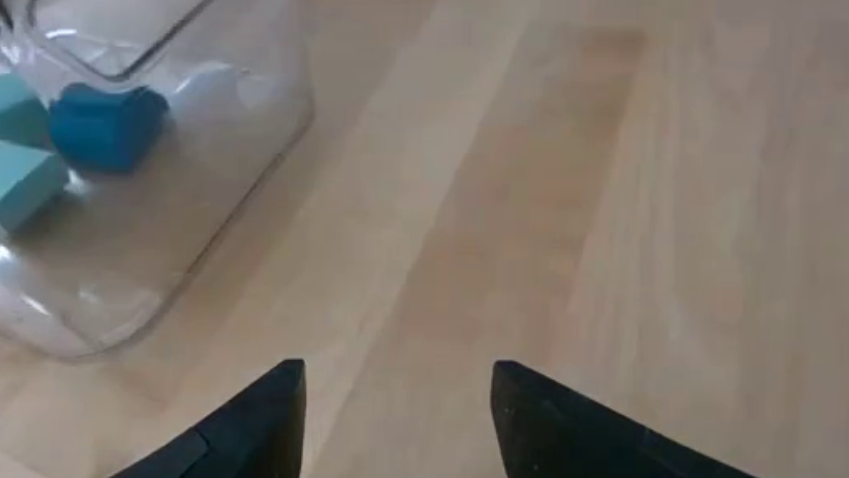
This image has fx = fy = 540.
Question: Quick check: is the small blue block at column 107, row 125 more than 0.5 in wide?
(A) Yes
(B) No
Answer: (A) Yes

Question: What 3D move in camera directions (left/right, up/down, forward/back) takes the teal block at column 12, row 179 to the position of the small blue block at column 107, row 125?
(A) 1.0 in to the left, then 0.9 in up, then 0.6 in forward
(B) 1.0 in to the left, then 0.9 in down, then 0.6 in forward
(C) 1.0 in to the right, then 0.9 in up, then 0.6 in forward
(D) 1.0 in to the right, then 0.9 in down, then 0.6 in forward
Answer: (C) 1.0 in to the right, then 0.9 in up, then 0.6 in forward

